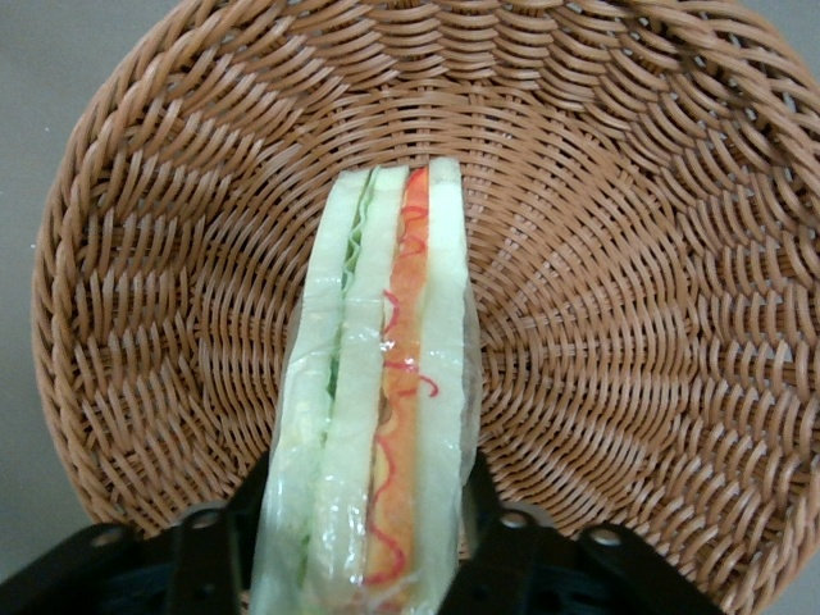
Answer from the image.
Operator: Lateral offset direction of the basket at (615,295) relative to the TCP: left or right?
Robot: The answer is right.
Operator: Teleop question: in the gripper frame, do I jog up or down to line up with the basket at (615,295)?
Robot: You'd move up.
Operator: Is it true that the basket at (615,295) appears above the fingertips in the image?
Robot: Yes.
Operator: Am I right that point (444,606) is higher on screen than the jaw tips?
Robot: No.
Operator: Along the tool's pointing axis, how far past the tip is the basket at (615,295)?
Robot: I'd say 1.8 inches.
